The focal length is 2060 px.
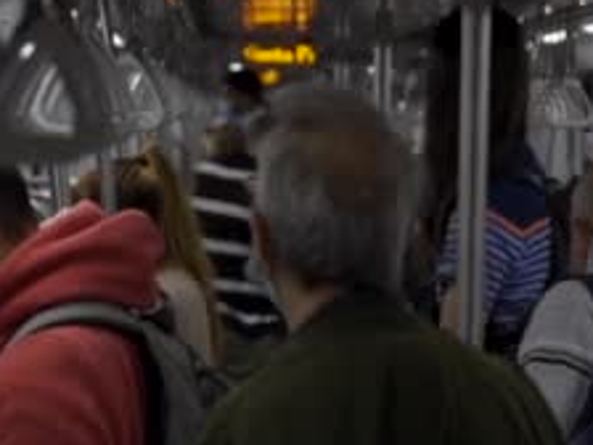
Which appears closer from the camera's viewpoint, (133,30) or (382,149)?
(382,149)

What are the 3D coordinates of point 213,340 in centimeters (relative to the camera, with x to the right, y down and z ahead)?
(-22, 31, 535)

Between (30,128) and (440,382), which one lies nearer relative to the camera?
(30,128)

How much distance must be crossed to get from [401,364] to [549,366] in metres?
1.57

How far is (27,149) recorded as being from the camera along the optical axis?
6.10 ft

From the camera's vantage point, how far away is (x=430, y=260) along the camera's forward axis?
17.1 ft

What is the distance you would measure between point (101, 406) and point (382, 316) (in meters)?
0.50

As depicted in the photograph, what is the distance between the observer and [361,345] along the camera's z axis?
2.65 m

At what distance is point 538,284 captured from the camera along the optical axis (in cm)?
493

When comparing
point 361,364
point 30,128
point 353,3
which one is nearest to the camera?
point 30,128

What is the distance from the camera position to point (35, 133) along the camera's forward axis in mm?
1865

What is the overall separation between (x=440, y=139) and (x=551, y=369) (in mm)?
889

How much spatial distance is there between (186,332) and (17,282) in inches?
77.3

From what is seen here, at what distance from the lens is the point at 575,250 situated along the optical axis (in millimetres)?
4701

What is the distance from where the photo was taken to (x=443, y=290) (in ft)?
16.0

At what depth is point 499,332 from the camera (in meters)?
4.90

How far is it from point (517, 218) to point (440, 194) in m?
0.20

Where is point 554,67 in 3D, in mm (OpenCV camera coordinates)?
(1113, -668, 8855)

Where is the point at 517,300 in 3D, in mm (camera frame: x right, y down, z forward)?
(526, 186, 4884)

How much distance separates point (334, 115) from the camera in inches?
109

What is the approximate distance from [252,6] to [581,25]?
125 inches

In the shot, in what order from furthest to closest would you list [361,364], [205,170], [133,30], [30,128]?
1. [205,170]
2. [133,30]
3. [361,364]
4. [30,128]

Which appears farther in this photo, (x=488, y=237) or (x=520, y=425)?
(x=488, y=237)
